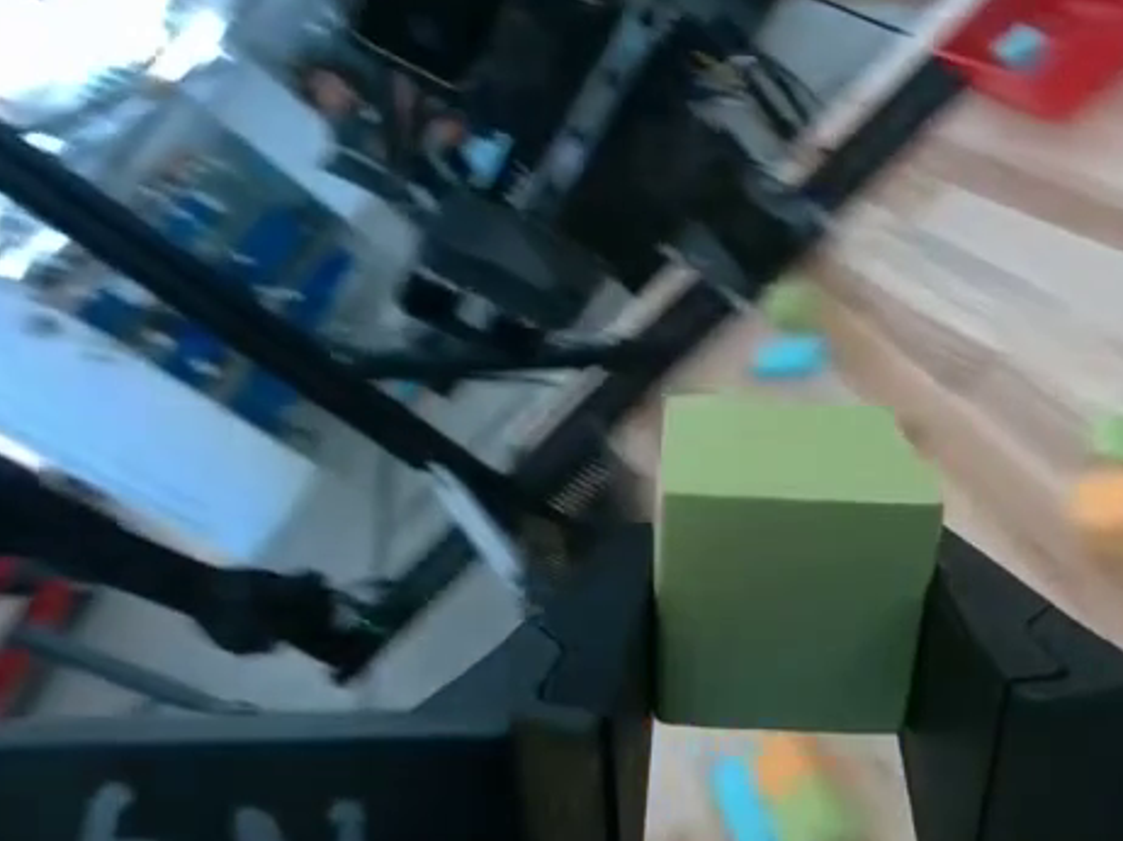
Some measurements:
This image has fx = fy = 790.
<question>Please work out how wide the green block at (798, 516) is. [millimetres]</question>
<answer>29 mm.</answer>
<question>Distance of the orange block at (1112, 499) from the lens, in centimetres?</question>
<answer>36.5 cm.</answer>
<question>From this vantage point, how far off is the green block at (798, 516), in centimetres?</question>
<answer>8.0 cm.</answer>
